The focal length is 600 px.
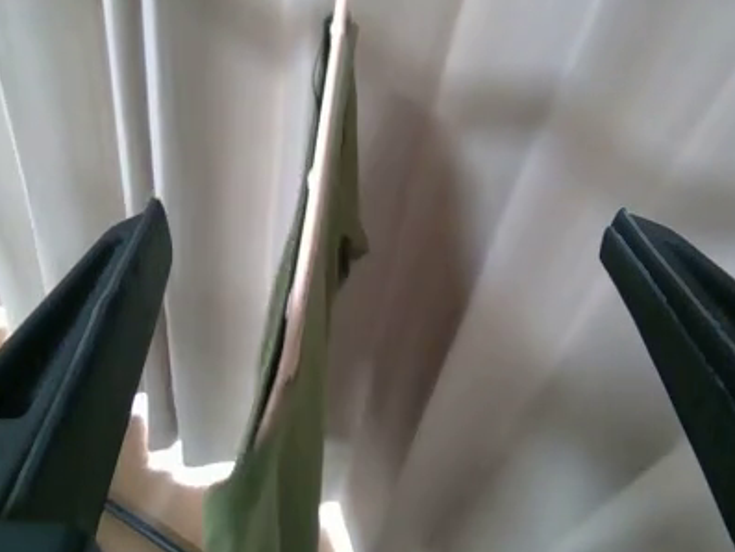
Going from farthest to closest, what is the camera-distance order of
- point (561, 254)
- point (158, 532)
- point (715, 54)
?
point (158, 532) > point (561, 254) > point (715, 54)

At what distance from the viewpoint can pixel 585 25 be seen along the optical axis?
420 millimetres

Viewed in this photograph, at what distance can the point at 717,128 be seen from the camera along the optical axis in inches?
16.89

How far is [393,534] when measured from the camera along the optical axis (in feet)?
3.52

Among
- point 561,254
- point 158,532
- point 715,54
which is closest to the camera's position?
point 715,54

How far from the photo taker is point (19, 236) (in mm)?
858

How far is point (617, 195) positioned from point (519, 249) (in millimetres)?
105

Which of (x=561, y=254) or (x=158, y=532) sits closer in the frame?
(x=561, y=254)

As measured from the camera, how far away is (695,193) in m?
0.47

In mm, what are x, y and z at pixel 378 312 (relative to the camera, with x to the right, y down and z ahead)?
(13, 42, 706)

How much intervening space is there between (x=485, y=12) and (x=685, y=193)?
20.9cm

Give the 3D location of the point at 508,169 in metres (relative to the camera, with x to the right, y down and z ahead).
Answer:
(0.121, -0.092, 0.517)

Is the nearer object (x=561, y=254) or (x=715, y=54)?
(x=715, y=54)

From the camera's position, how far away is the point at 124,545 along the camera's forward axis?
1.00 metres

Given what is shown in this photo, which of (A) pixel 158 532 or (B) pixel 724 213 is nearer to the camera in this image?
(B) pixel 724 213

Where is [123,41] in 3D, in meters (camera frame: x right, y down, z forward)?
(-0.233, -0.223, 0.553)

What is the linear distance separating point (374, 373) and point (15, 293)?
60.9 cm

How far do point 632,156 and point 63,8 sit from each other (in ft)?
1.61

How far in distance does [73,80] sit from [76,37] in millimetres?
43

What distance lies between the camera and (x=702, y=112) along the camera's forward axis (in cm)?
42.6

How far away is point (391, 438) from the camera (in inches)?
34.66

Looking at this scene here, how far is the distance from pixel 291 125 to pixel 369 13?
5.25 inches

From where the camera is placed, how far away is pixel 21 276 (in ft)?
3.02
